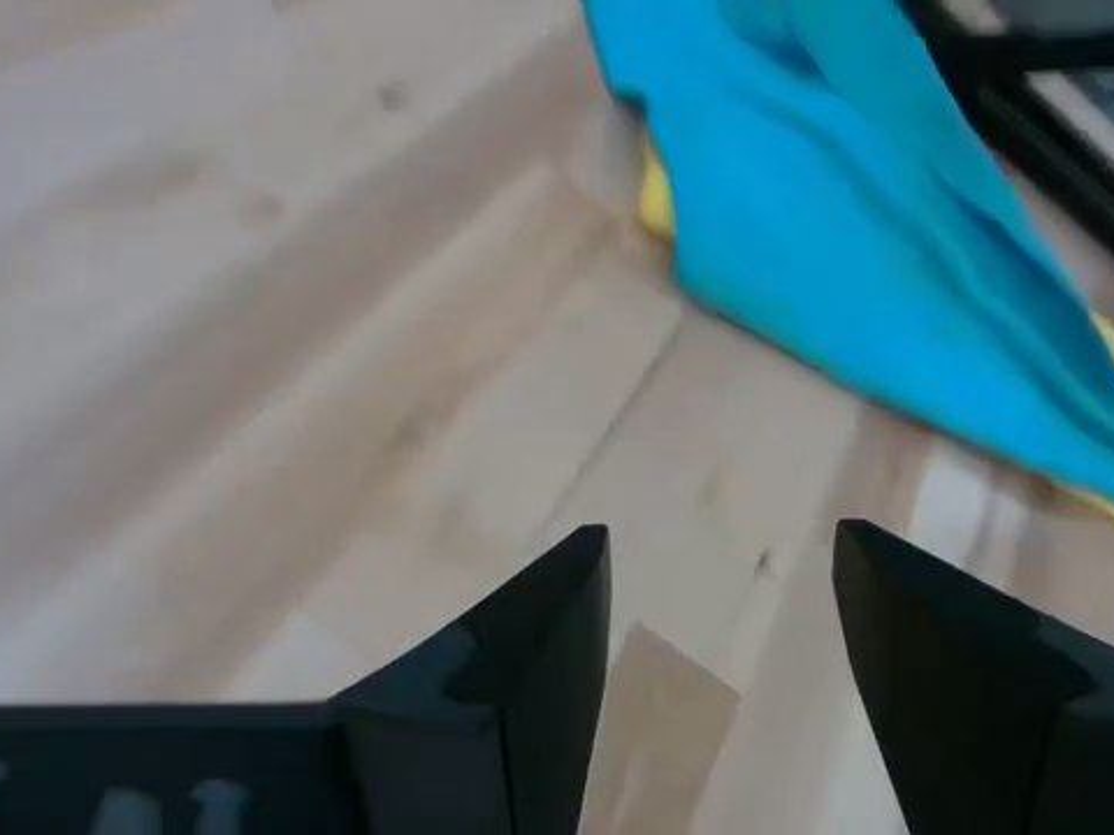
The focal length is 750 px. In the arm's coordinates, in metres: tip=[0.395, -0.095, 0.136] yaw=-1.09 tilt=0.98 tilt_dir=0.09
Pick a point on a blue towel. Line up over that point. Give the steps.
Blue towel: at (862, 247)
Where the gripper would land: (450, 704)
Error right in the image ≈ 0.165 m
Error up in the image ≈ 0.223 m
Image right, in the arm's axes = (cos(yaw), sin(yaw)) = (cos(-1.09), sin(-1.09)) = (0.462, -0.887)
Image up, in the arm's axes = (-sin(yaw), cos(yaw)) = (0.887, 0.462)
Move = error right × image right + error up × image up = 0.165 × (0.462, -0.887) + 0.223 × (0.887, 0.462) = (0.274, -0.043) m
New position = tip + move = (0.395, -0.095) + (0.274, -0.043) = (0.669, -0.138) m
Length of the move = √(0.274² + (-0.043)²) = 0.277 m
Lined up before the move (within 0.02 m)? 0.277 ≥ 0.02, so no
